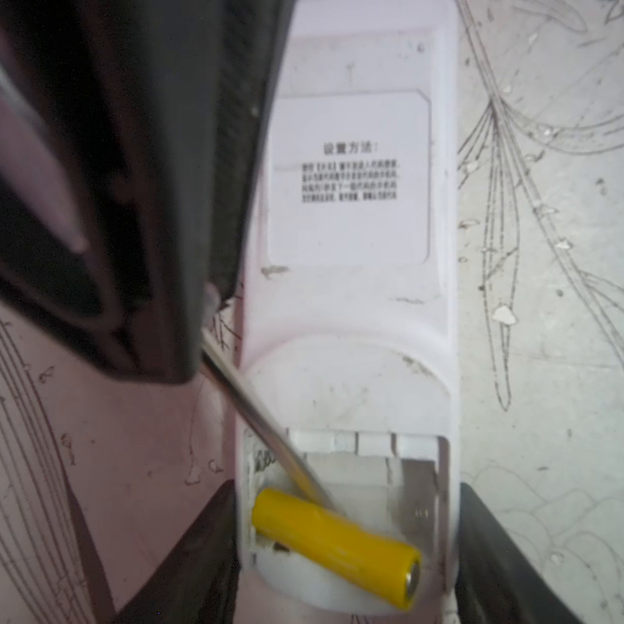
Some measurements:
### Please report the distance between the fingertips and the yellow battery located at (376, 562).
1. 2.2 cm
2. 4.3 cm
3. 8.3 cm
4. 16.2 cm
1

